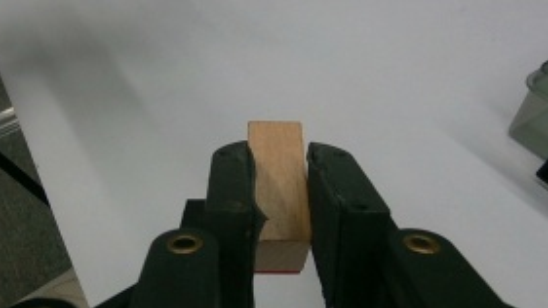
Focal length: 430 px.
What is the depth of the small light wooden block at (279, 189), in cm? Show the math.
Physical span: about 3.4 cm
Edges: (275, 122), (285, 272)
Span in the image = sqrt((285 - 275)^2 + (272 - 122)^2) = 150 px
Distance = focal length * physical span / span in the image = 430 * 3.4 / 150 = 9.7 cm
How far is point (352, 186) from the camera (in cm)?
7.7
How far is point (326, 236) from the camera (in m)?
0.077
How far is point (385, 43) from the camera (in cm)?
25.5
